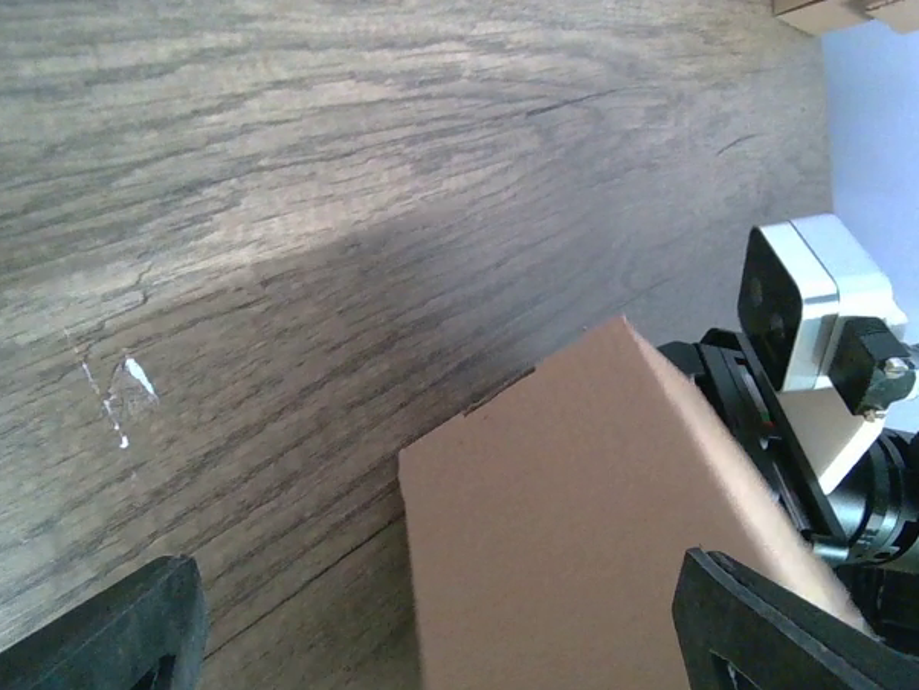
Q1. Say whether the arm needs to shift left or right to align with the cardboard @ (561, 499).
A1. Looks like right.

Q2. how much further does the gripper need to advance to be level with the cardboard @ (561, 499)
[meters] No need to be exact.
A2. About 0.05 m.

